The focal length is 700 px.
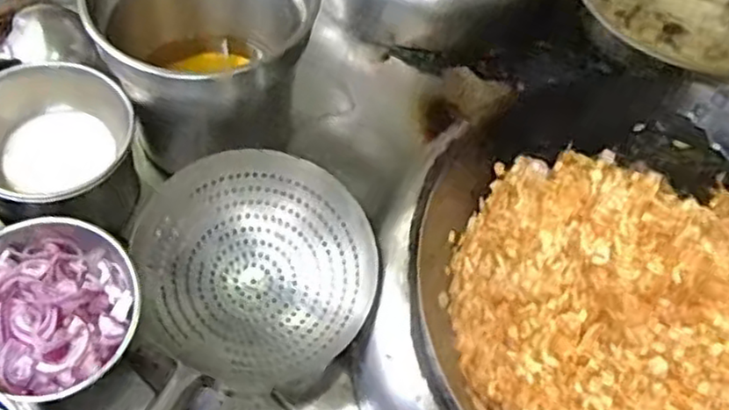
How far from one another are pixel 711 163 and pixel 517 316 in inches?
10.64

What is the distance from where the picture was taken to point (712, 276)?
646 millimetres

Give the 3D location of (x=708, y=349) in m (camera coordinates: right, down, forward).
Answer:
(0.284, 0.123, 0.610)

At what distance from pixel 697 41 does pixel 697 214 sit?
0.344m

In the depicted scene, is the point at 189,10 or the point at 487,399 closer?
the point at 487,399

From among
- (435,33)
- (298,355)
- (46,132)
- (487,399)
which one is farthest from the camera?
(435,33)

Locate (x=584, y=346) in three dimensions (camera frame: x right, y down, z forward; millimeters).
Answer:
(180, 118, 593)

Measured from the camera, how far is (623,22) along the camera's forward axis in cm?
96.4

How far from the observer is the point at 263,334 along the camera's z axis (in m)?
0.701

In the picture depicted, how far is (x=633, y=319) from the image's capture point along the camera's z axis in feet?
2.031

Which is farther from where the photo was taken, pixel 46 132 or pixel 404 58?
pixel 404 58

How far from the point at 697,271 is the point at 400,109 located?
18.25 inches

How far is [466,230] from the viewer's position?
0.652 metres

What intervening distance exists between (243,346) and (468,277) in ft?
0.763

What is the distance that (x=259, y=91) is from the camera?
2.356ft

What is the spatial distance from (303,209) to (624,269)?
31.6cm

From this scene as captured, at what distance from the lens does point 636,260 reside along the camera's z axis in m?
0.648

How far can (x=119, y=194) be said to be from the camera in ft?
2.550

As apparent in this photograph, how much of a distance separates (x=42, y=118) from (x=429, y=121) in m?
0.469

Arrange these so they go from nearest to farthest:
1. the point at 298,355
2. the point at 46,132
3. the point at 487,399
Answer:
the point at 487,399 < the point at 298,355 < the point at 46,132

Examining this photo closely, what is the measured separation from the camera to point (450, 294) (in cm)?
61.3

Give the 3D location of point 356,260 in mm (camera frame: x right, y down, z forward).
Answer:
(-10, 57, 716)

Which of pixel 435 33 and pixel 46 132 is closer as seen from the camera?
pixel 46 132
